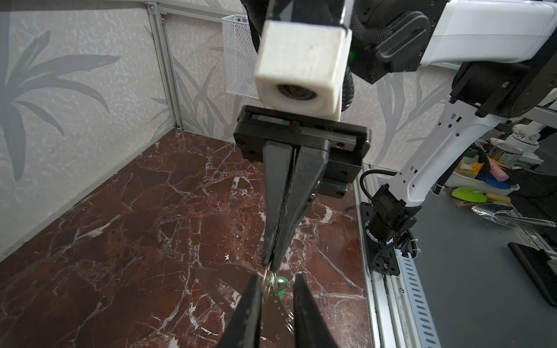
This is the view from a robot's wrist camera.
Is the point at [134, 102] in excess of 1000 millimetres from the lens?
no
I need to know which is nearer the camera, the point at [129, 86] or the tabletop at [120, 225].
Closer: the tabletop at [120, 225]
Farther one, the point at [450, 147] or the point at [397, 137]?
The point at [397, 137] is the more distant one.
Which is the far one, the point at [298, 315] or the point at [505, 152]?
My answer is the point at [505, 152].
